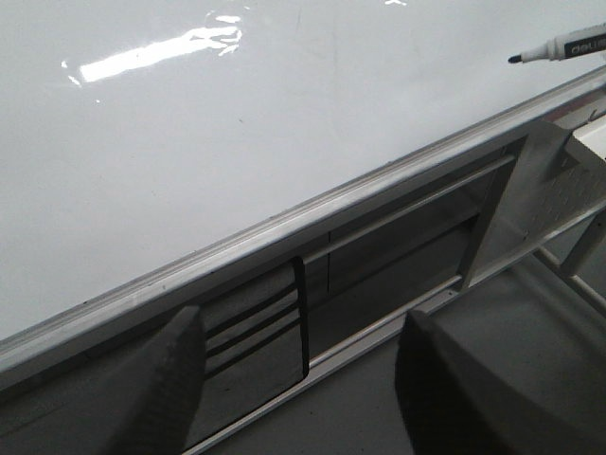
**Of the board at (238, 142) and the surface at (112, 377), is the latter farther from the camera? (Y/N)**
N.

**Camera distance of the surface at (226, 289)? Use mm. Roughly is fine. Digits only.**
430

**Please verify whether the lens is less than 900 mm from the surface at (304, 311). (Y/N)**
Y.

